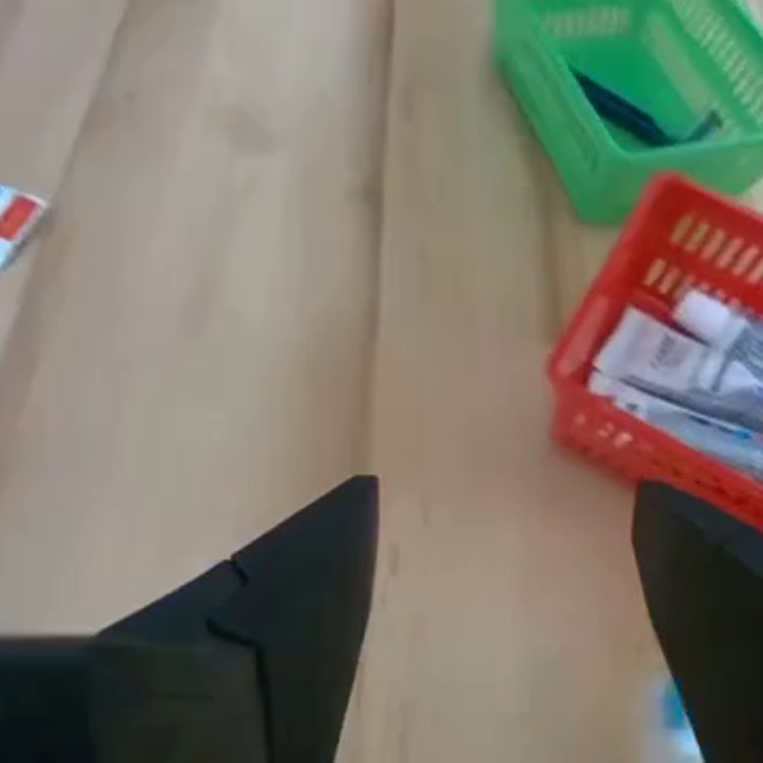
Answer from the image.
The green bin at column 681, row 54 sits 36.5 centimeters from the camera.
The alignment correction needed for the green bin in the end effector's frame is 10.8 centimeters right and 9.3 centimeters up.
